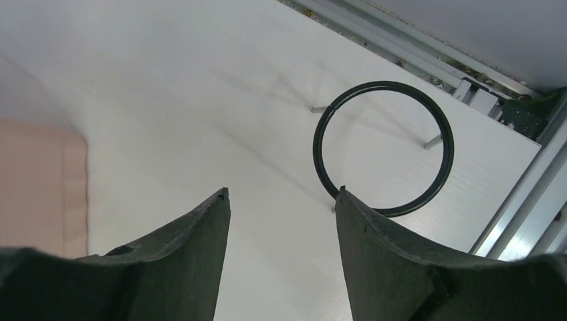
Give me the depth of the point at [101, 55].
1. 34.0 cm
2. 67.9 cm
1
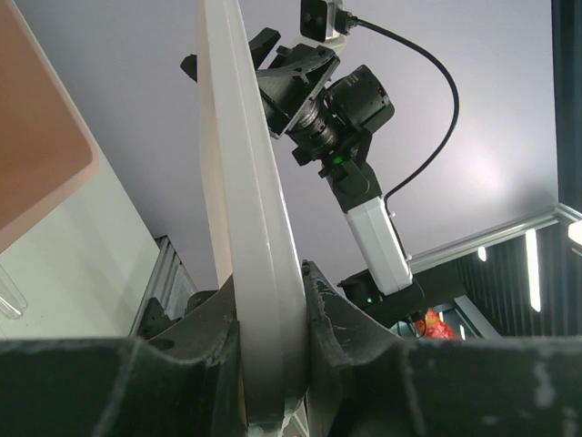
Give me the depth of the point at [506, 267].
1. 365.1 cm
2. 757.1 cm
1
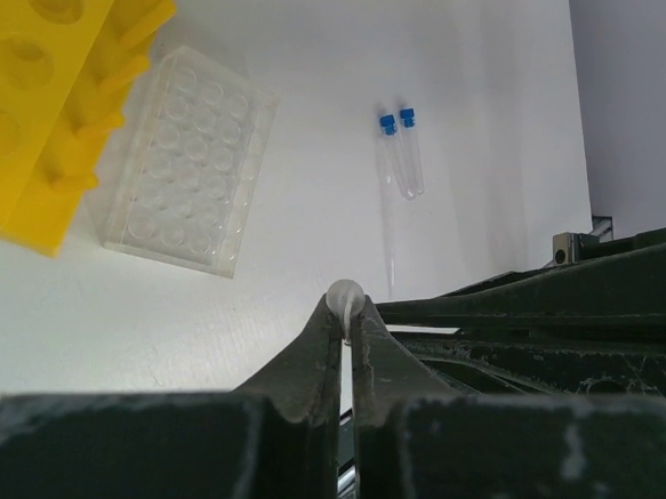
Give me the depth of the point at [470, 142].
1. 85.1 cm
2. 54.4 cm
3. 34.7 cm
2
